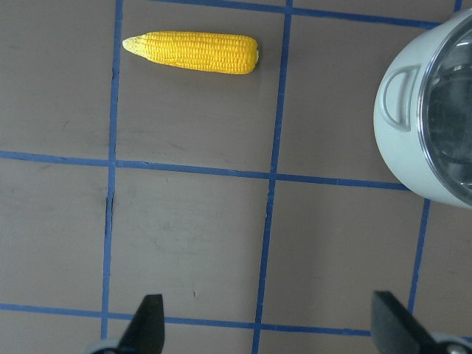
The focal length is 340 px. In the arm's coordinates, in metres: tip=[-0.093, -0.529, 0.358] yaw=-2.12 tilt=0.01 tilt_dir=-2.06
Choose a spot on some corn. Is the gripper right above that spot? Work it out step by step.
Corn: at (197, 51)
Where the gripper would land: (243, 191)
Gap right in the image ≈ -0.059 m
Gap up in the image ≈ 0.194 m
Image right, in the arm's axes = (cos(yaw), sin(yaw)) = (cos(-2.12), sin(-2.12)) = (-0.522, -0.853)
Image up, in the arm's axes = (-sin(yaw), cos(yaw)) = (0.853, -0.522)
Move = gap right · image right + gap up · image up = -0.059 · (-0.522, -0.853) + 0.194 · (0.853, -0.522) = (0.196, -0.051) m
Goal = tip + move = (-0.093, -0.529) + (0.196, -0.051) = (0.103, -0.580) m
Distance to move = √(0.196² + (-0.051)²) = 0.203 m
Lined up (within 0.02 m)? 0.203 ≥ 0.02, so no
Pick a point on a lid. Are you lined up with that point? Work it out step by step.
Lid: at (445, 112)
Where the gripper would land: (243, 191)
Gap right in the image ≈ 0.272 m
Gap up in the image ≈ 0.110 m
Image right, in the arm's axes = (cos(yaw), sin(yaw)) = (cos(-2.12), sin(-2.12)) = (-0.522, -0.853)
Image up, in the arm's axes = (-sin(yaw), cos(yaw)) = (0.853, -0.522)
Move = gap right · image right + gap up · image up = 0.272 · (-0.522, -0.853) + 0.110 · (0.853, -0.522) = (-0.048, -0.289) m
Goal = tip + move = (-0.093, -0.529) + (-0.048, -0.289) = (-0.141, -0.818) m
Distance to move = √((-0.048)² + (-0.289)²) = 0.293 m
Lined up (within 0.02 m)? 0.293 ≥ 0.02, so no
